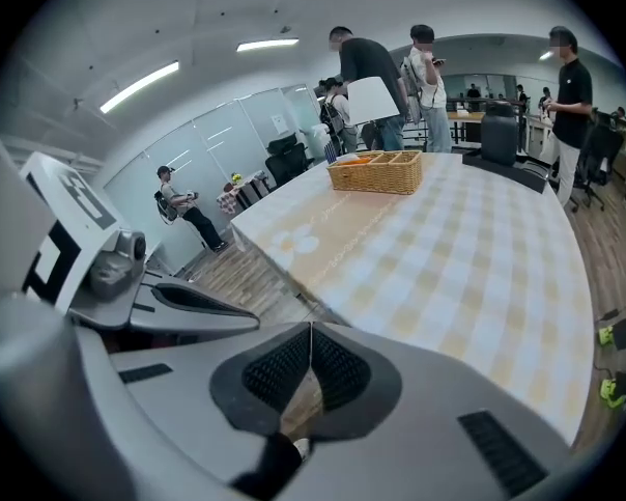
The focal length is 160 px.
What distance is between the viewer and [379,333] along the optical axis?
6.53 inches

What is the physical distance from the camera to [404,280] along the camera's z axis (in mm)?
199

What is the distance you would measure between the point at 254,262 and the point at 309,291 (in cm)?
159.1

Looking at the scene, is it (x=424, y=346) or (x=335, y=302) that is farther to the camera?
(x=335, y=302)

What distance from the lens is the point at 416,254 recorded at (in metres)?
0.220

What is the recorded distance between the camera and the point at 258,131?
2704mm

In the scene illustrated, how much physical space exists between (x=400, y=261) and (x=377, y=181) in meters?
0.255

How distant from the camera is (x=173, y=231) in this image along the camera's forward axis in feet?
7.842

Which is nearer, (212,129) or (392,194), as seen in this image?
(392,194)

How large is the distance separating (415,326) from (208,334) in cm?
20.1

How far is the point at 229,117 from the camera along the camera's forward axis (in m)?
2.288

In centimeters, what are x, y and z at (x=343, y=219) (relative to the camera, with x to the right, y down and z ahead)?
(7.3, -7.4, 36.7)

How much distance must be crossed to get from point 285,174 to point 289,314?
4.769ft

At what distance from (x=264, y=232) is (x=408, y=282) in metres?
0.419

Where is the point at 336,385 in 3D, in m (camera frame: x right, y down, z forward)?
(0.013, 0.077, 0.073)

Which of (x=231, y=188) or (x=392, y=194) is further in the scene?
(x=231, y=188)

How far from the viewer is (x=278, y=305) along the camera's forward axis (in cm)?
114.7

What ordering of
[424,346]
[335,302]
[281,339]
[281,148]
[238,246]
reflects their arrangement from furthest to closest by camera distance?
[281,148] → [238,246] → [335,302] → [424,346] → [281,339]

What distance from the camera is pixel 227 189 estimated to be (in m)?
2.273

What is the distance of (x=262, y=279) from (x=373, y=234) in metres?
1.330

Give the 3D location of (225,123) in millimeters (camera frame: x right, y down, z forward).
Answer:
(-1689, -2416, 2294)

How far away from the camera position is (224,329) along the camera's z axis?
0.303 feet

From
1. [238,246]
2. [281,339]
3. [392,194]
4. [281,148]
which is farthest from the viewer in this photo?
[281,148]
